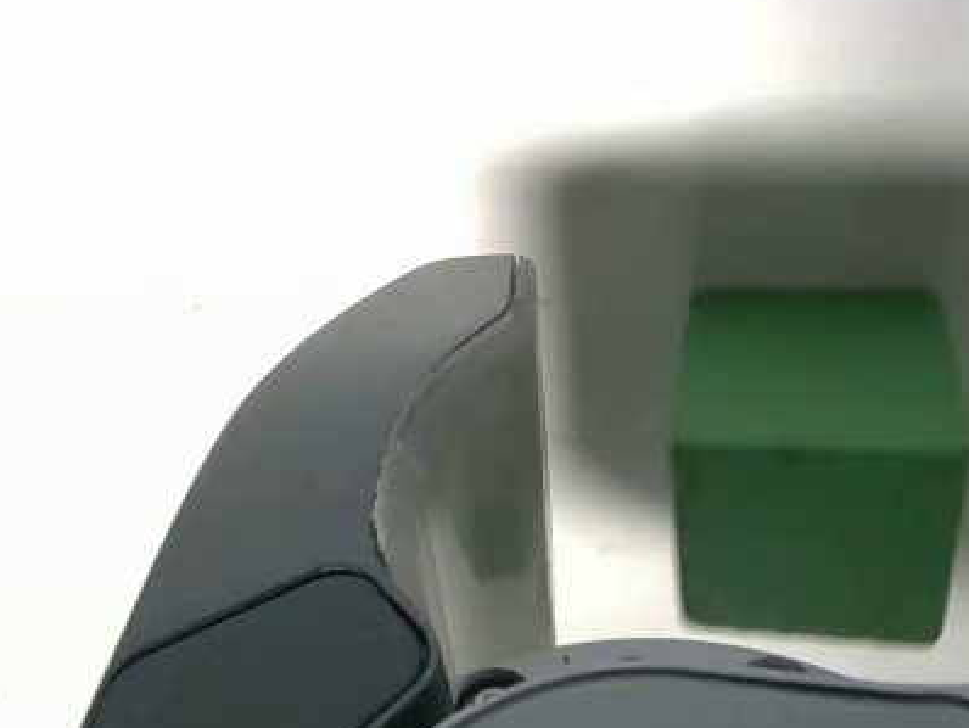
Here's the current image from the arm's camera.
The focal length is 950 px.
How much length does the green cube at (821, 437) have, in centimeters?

5

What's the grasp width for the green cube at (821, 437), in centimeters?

4

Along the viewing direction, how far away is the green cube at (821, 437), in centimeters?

13

